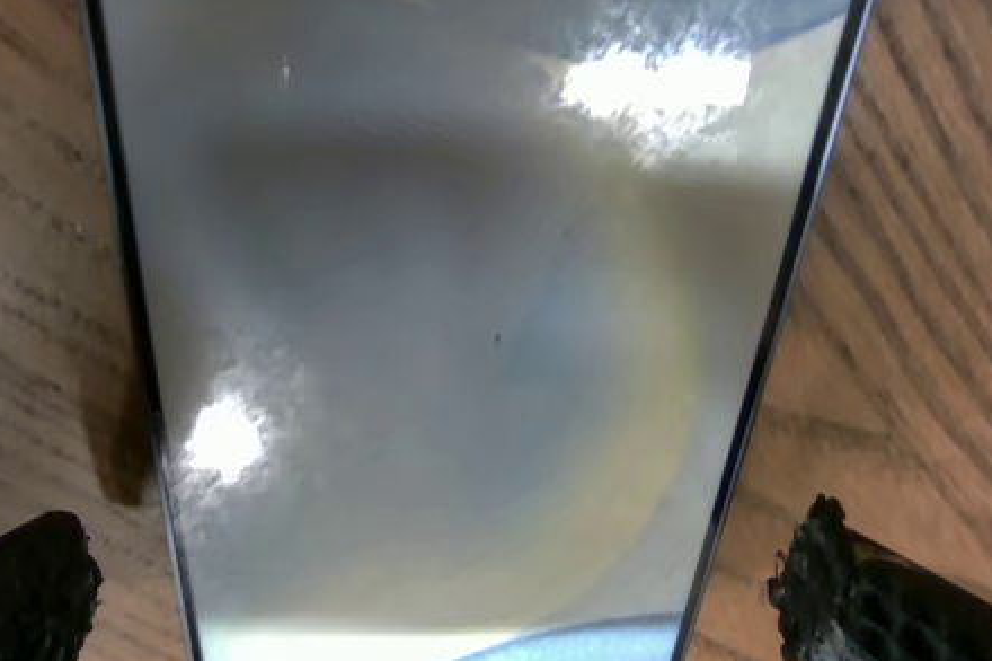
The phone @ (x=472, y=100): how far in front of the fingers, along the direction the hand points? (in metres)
0.010
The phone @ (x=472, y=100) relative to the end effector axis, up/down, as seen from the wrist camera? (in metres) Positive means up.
0.056
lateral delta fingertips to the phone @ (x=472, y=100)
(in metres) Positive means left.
-0.003
